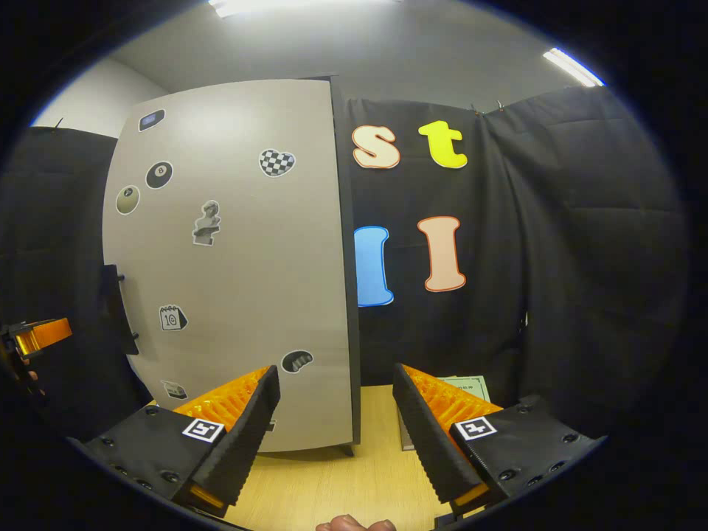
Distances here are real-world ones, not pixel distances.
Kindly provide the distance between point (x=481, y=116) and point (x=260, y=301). 139.3 cm
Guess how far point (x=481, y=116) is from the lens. 87.7 cm
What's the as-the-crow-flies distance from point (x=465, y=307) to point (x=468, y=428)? 89.6 cm
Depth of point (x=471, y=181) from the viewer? 87.2 cm
